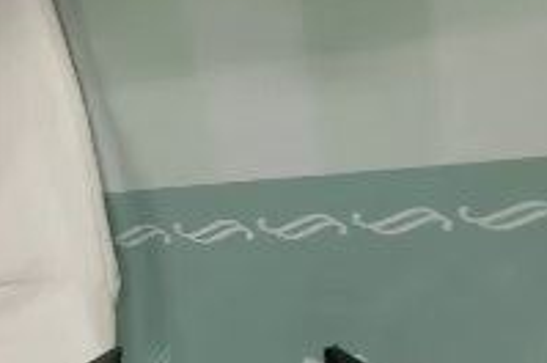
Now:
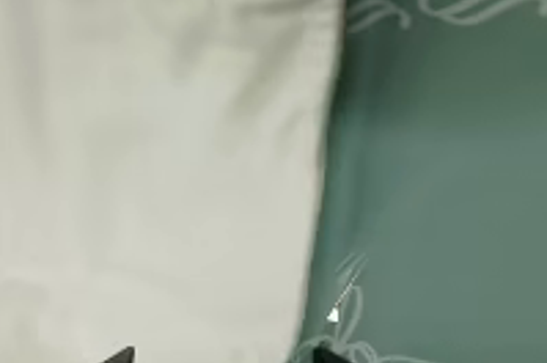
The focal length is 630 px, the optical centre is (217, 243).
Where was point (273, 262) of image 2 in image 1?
out of view
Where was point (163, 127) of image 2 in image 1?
out of view
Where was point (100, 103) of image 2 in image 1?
out of view
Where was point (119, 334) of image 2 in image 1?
out of view
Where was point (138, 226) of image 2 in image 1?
out of view
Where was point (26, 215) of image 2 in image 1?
out of view
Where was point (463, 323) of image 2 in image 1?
out of view
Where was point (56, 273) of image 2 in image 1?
out of view
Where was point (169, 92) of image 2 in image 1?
out of view
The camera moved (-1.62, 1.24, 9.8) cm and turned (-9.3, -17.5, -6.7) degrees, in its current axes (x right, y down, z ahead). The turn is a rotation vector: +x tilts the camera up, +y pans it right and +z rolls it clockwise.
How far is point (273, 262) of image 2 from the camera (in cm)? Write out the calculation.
In image 1: out of view, so can't triangulate
Depth by eye ~ 24.3 cm
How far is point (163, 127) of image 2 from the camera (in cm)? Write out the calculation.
In image 1: out of view, so can't triangulate
Depth by eye ~ 24.5 cm
